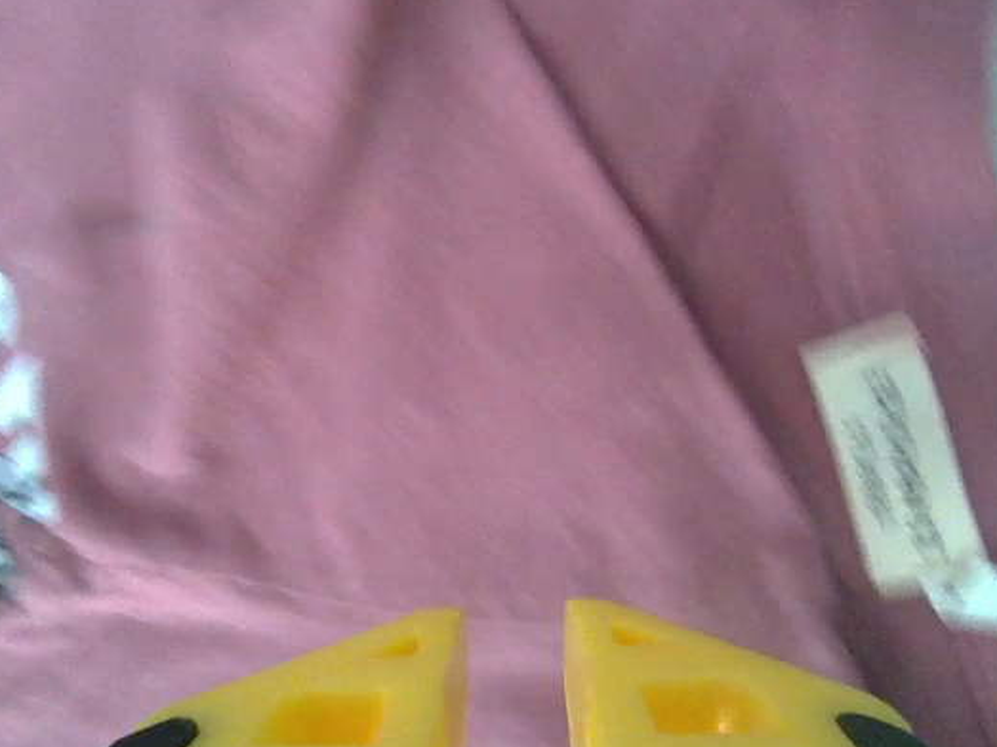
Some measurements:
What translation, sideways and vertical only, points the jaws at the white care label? Right by 6.2 cm; up by 0.7 cm
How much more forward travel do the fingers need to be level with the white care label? 3.2 cm
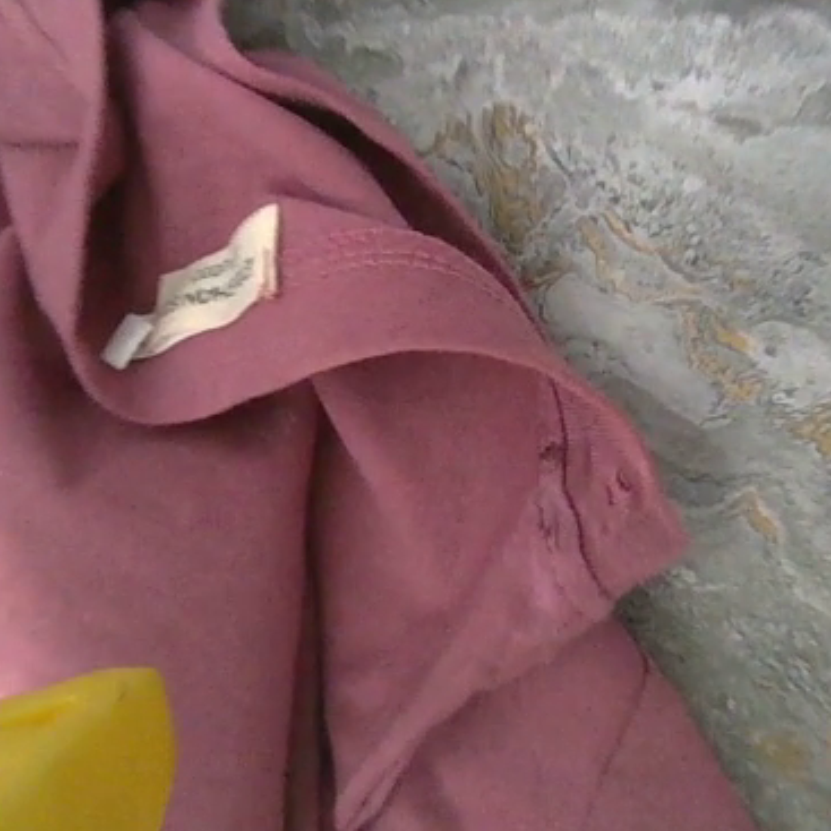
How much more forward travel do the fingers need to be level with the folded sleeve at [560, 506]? 4.3 cm
